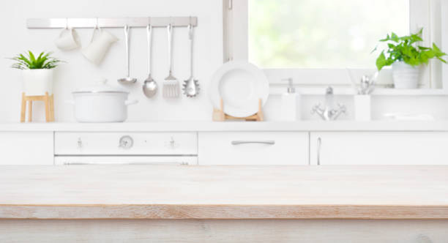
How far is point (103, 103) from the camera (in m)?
1.89
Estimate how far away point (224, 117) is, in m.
2.11
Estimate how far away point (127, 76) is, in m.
2.38
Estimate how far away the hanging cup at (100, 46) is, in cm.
234.0
